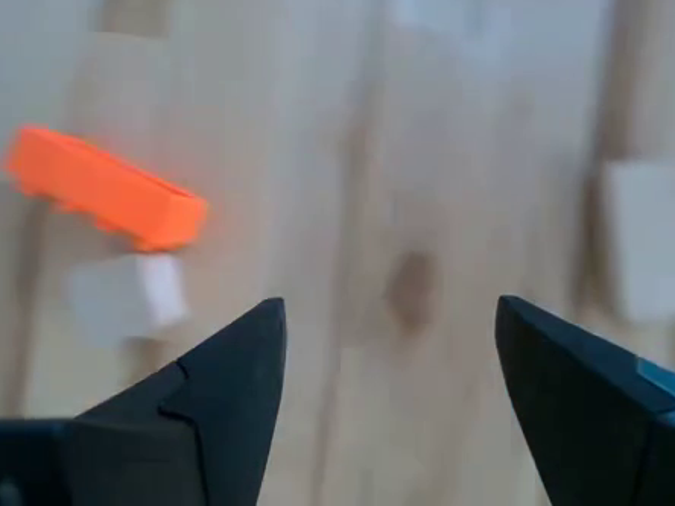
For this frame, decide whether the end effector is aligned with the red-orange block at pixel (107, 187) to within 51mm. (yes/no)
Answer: no
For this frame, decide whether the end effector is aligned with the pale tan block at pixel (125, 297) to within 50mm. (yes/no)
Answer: no
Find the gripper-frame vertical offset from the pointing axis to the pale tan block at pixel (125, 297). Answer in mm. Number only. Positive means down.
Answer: 28
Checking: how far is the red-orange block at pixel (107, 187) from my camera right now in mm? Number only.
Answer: 175
